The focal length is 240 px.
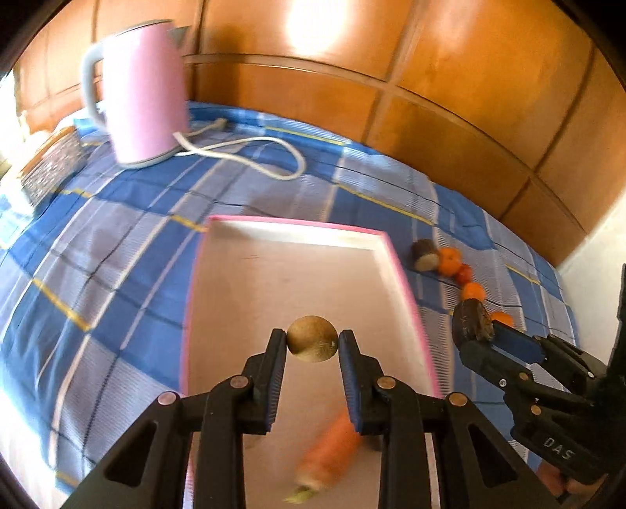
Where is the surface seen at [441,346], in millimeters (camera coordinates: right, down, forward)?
(138, 79, 220)

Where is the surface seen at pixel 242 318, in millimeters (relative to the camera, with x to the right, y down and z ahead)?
(-56, 37, 189)

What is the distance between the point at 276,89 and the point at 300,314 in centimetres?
40.5

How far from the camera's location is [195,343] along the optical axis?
15.0 cm

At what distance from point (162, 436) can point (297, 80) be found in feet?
1.587

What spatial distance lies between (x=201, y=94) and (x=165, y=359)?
0.491 m

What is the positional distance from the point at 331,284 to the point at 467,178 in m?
0.414

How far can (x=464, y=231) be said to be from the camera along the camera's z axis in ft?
1.167

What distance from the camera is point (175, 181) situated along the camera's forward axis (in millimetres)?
271

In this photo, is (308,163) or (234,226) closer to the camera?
(234,226)

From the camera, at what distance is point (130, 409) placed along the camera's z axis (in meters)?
0.124

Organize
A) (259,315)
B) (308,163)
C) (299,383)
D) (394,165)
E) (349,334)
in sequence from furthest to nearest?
(394,165) → (308,163) → (259,315) → (299,383) → (349,334)

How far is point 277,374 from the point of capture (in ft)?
0.300

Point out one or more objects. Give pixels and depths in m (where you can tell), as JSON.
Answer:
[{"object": "pink-rimmed tray", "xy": [395, 259], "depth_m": 0.238}, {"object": "pink kettle", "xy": [137, 90]}, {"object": "wooden panel wall", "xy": [391, 98], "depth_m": 0.328}, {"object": "orange carrot", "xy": [329, 454], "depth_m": 0.118}, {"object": "brown kiwi", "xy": [312, 339], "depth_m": 0.113}, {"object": "white cord", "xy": [252, 163]}]

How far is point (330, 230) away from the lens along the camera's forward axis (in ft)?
0.801

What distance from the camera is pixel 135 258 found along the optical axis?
197mm

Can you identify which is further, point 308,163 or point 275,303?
point 308,163

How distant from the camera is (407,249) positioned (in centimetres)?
29.6
